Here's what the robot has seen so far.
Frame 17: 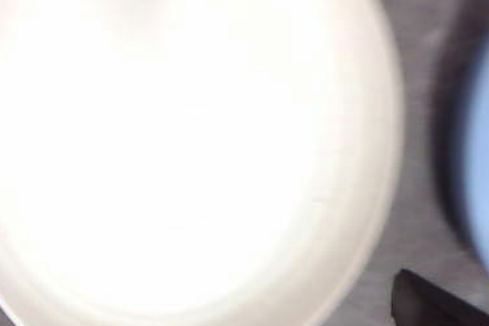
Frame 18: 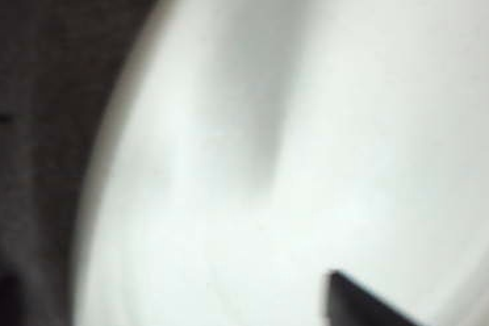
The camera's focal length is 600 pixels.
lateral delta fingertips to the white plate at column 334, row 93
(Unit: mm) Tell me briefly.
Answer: 36 mm to the right or so.
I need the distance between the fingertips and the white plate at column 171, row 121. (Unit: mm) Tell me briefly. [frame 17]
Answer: About 138 mm from the white plate at column 171, row 121.
